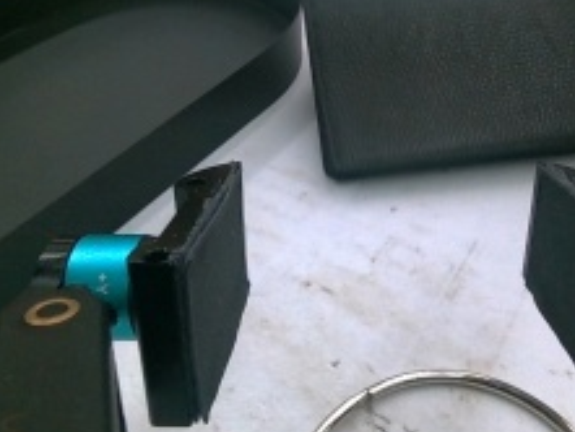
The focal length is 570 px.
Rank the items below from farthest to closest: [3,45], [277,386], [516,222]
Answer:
1. [3,45]
2. [516,222]
3. [277,386]

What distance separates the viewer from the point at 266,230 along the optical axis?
211 millimetres

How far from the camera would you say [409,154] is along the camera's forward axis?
0.714 ft

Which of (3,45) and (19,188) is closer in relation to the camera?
(19,188)

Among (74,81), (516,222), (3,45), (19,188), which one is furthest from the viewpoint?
(3,45)

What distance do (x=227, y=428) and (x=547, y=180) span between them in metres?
0.111

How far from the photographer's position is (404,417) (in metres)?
0.160

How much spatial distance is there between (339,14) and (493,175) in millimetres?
95

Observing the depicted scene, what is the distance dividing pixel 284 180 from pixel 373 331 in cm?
7.7

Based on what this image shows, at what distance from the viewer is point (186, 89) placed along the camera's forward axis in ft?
0.902

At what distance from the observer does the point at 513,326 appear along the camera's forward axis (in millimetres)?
178

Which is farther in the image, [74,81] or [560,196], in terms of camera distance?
[74,81]

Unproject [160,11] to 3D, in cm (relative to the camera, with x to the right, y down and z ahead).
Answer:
(-7.3, -11.8, 33.0)

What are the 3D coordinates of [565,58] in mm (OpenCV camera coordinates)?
(118, -67, 226)

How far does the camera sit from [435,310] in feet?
0.603

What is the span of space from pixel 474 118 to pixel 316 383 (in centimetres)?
12.4

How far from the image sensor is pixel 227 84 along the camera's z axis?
0.750 ft

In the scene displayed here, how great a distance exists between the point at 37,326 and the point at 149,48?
26.0 cm

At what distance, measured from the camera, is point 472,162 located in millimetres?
226

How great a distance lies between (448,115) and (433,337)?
93 millimetres

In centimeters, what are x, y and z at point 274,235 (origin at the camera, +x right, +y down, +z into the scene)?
(-0.4, 0.7, 21.0)

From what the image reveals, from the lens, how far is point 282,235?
8.25 inches

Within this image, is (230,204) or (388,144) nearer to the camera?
(230,204)
